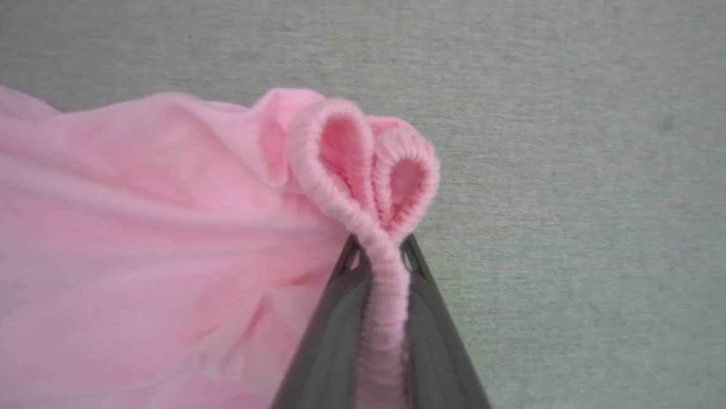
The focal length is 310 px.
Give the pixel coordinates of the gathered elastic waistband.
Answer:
[369,167]

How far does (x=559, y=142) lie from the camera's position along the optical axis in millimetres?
124

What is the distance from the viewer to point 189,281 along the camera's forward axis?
11.6 cm

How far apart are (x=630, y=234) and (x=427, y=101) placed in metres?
0.104

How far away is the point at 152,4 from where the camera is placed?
0.386ft

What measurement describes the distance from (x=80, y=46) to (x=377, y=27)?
0.116m

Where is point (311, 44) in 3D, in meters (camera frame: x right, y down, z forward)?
(-0.020, -0.062, 0.119)

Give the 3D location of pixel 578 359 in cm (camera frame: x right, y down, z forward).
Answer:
(9.2, 6.6, 12.7)

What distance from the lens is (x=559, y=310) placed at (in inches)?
4.93

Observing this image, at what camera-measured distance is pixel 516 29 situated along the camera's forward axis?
0.124 meters

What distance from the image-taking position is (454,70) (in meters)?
0.121

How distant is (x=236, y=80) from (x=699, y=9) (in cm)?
21.4

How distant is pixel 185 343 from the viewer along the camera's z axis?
114 millimetres

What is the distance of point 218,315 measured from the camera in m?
0.116

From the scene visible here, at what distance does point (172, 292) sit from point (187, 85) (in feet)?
0.255
